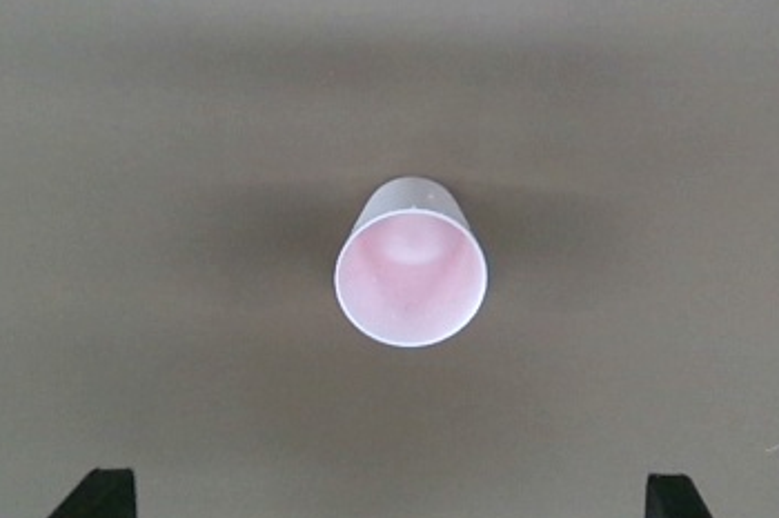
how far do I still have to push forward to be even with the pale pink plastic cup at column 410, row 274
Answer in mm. About 331 mm
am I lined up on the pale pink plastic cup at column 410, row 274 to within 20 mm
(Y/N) N
